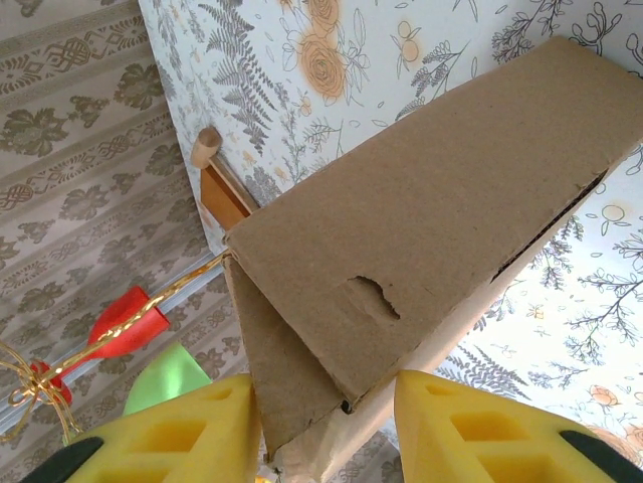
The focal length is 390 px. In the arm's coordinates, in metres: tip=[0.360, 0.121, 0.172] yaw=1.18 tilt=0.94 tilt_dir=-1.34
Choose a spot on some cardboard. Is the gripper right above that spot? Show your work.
Cardboard: at (367, 269)
Where the gripper would land: (329, 390)
Offset right in the picture ~ -0.011 m (as if seen from straight overhead; perspective puts the point's pixel right of the landing spot)
Offset up in the picture ~ 0.017 m
Picture right, in the arm's axes = (cos(yaw), sin(yaw)) = (cos(1.18), sin(1.18)) = (0.381, 0.925)
Picture up, in the arm's axes = (-sin(yaw), cos(yaw)) = (-0.925, 0.381)
Move = offset right * picture right + offset up * picture up = -0.011 * (0.381, 0.925) + 0.017 * (-0.925, 0.381) = (-0.020, -0.004) m
Goal = tip + move = (0.360, 0.121) + (-0.020, -0.004) = (0.340, 0.117) m
Length of the move = sqrt((-0.020)**2 + (-0.004)**2) = 0.02040 m
Lined up (within 0.02 m)? 0.02040 >= 0.02, so no
